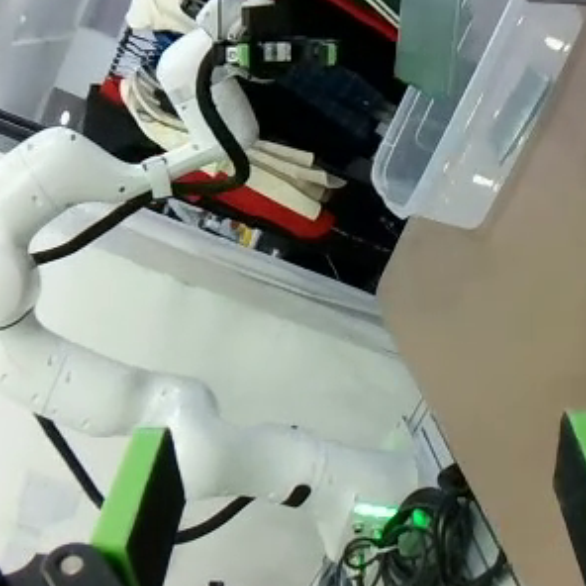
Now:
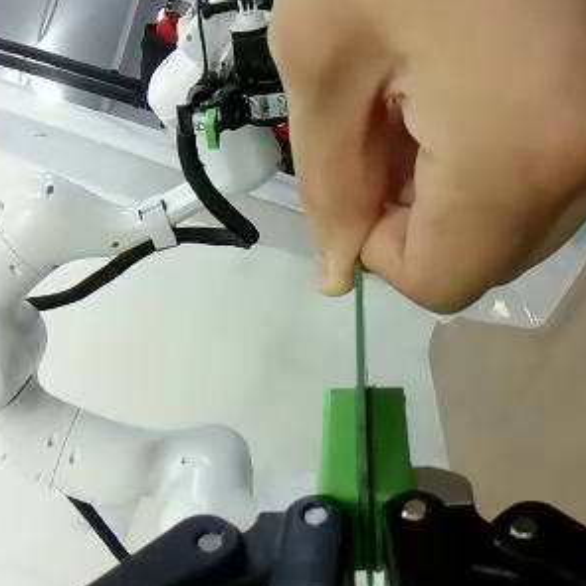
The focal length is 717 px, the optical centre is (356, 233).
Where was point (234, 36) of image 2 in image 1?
[246, 10]
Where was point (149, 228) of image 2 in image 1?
[151, 177]
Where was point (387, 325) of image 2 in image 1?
[307, 365]
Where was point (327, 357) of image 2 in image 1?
[251, 396]
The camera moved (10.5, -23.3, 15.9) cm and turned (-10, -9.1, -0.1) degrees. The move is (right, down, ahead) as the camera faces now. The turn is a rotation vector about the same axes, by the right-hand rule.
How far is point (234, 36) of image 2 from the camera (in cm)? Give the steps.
Match in image 1: (246, 10)
Lens distortion: too large to triangulate
Depth ≈ 61.4 cm
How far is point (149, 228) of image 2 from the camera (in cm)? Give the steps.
Match in image 1: (151, 177)
Lens distortion: too large to triangulate
Depth ≈ 78.6 cm
